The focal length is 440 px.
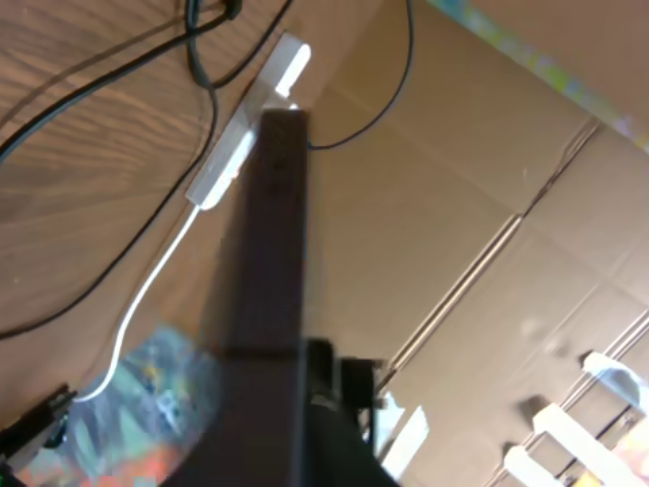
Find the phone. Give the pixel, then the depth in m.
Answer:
(4,447), 0.401 m

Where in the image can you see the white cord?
(142, 291)

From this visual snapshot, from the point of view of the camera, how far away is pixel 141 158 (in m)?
0.327

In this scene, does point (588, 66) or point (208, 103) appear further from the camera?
point (588, 66)

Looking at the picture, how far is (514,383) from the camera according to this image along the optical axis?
0.906 m

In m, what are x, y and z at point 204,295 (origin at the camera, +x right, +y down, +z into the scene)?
(-0.257, 0.111, 0.922)

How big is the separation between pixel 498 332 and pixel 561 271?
16.4cm

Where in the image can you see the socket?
(245, 135)

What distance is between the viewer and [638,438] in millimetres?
899

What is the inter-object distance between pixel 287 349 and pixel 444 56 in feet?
2.865

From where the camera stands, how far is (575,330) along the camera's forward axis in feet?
2.893

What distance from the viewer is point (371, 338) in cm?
90.8

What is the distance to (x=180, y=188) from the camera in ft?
1.475

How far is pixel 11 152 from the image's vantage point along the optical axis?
197mm

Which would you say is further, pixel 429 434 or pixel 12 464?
pixel 429 434

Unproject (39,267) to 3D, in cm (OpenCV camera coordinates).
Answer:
(-19.7, 1.6, 28.7)

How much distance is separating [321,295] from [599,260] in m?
0.526

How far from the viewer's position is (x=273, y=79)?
0.447m

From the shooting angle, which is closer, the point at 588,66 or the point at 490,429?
the point at 588,66

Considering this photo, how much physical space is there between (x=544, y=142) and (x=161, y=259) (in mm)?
710
